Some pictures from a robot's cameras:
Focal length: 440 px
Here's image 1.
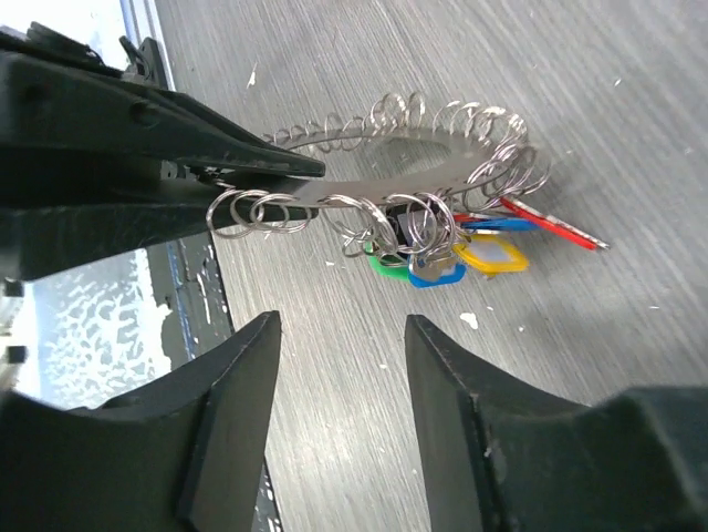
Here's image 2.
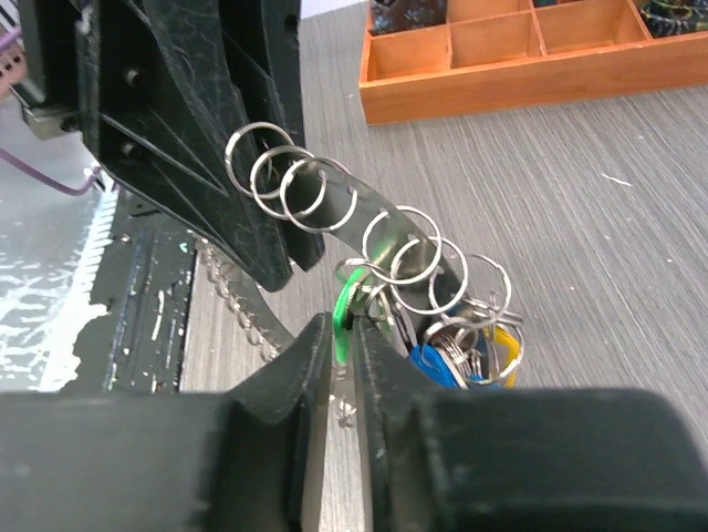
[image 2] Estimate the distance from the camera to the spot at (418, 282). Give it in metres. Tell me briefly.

Close to 0.129m.

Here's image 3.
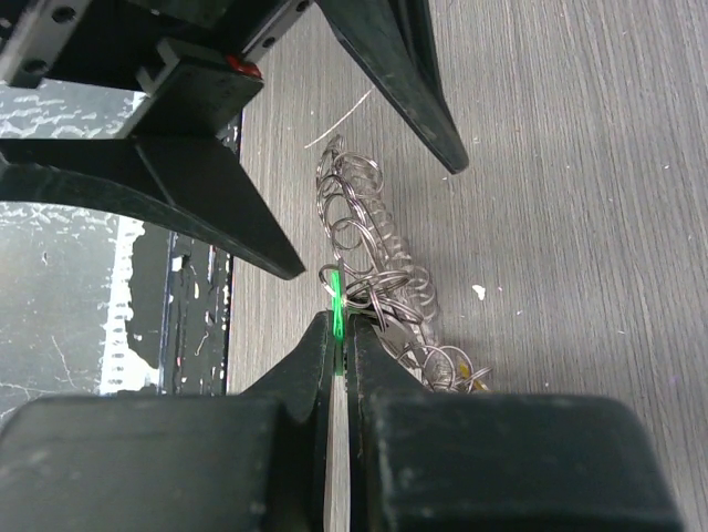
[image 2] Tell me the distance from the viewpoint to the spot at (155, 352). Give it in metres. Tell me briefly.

Its depth is about 0.359m.

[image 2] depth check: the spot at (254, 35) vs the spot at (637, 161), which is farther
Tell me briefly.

It would be the spot at (637, 161).

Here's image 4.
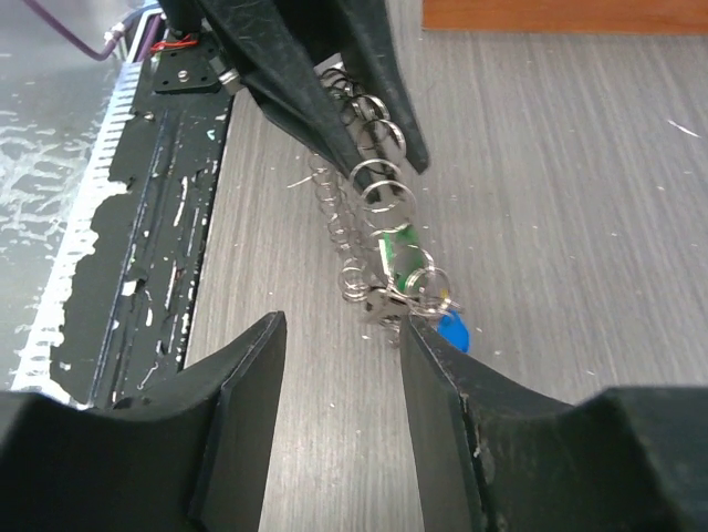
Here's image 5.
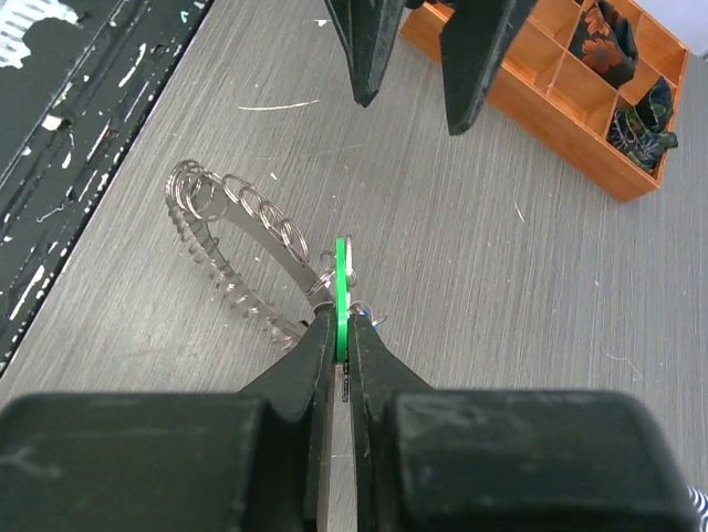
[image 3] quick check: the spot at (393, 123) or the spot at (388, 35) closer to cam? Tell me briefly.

The closer one is the spot at (388, 35).

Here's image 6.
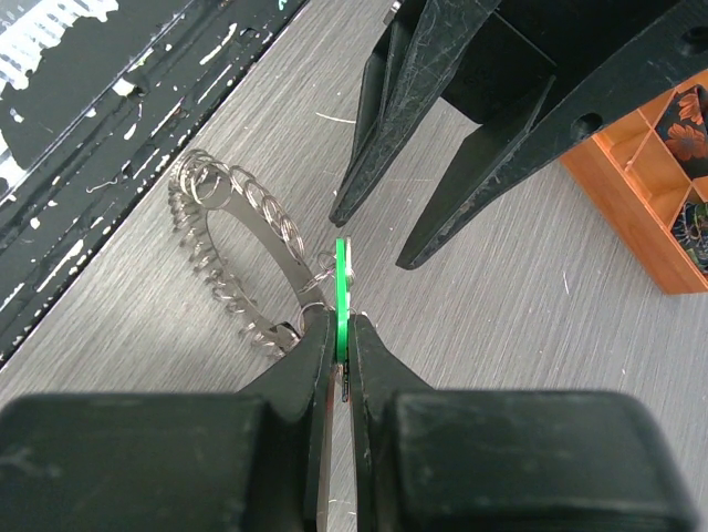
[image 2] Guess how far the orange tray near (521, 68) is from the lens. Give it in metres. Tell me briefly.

0.391m.

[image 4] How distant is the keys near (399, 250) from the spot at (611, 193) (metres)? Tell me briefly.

They're about 0.224m apart.

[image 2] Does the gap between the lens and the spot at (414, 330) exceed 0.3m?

No

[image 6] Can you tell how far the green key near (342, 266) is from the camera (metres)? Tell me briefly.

Somewhere near 0.137m.

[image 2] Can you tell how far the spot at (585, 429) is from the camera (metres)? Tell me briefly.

That's 0.033m.

